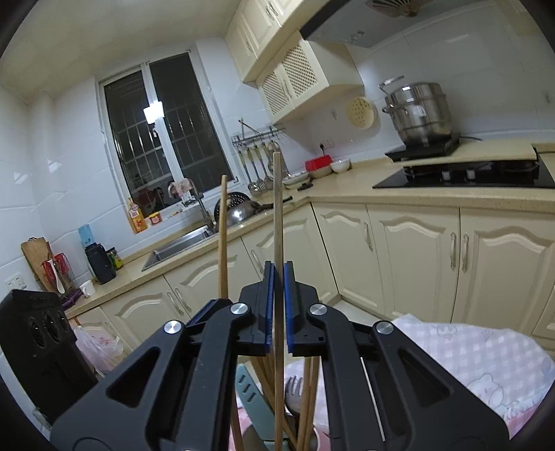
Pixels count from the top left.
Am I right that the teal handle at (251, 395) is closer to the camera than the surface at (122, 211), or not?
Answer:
Yep.
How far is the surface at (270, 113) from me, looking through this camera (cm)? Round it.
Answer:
161 cm, roughly.
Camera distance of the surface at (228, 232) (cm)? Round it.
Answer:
Somewhere near 101 cm.
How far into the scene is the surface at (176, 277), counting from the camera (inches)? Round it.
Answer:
About 35 in.
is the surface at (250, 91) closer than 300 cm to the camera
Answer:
Yep.
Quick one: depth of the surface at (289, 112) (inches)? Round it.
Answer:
55 in, roughly.
